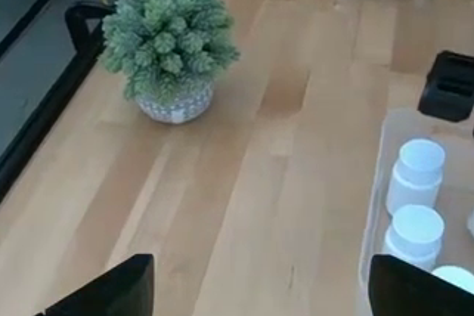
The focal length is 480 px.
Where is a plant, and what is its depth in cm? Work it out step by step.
Location: (167, 42)
Endpoints: (110, 70), (224, 6)
Span in pixels = sqrt((224 - 110)^2 + (70 - 6)^2) = 131 px
True span ≈ 14.0 cm
Distance from the camera = focal length * true span / span in pixels = 480 * 14.0 / 131 = 51.3 cm
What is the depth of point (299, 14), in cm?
70.2
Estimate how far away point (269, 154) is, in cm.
52.7
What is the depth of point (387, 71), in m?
0.595
